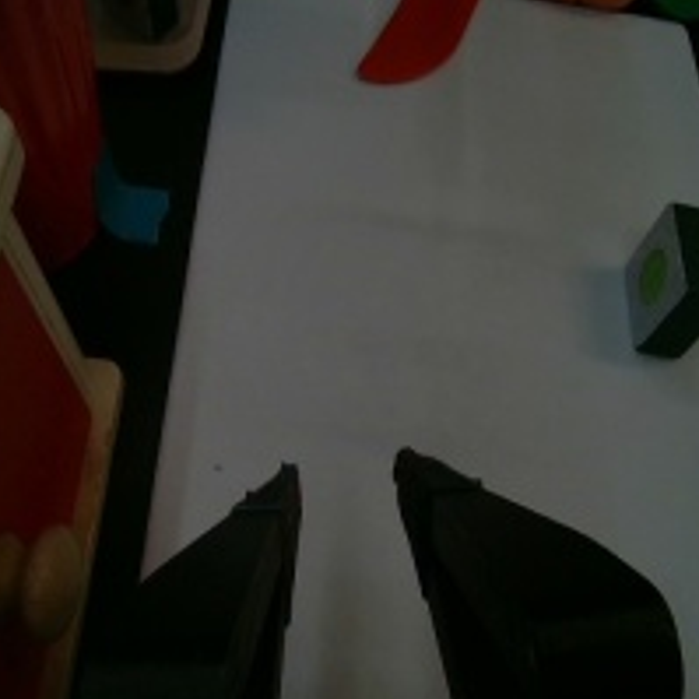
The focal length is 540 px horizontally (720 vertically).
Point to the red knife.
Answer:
(426, 12)

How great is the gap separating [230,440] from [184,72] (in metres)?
0.15

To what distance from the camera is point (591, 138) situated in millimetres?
285

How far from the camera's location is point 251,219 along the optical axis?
9.66 inches

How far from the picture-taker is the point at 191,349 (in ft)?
0.72

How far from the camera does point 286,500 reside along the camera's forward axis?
119mm

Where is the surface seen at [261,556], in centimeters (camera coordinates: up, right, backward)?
(-2.7, -1.5, -9.3)

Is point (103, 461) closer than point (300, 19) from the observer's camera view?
Yes

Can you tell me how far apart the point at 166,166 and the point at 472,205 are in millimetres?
144

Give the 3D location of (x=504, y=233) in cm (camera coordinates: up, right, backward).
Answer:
(4.0, 7.2, -25.7)

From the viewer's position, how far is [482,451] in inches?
8.48

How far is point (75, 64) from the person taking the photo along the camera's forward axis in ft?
0.62

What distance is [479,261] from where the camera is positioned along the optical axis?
0.25 metres

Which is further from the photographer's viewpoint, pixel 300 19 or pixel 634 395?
pixel 300 19

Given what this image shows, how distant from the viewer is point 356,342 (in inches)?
8.96

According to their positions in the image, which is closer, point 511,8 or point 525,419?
point 525,419

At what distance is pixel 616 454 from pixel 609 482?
1.0 centimetres

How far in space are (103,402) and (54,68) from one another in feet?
0.28
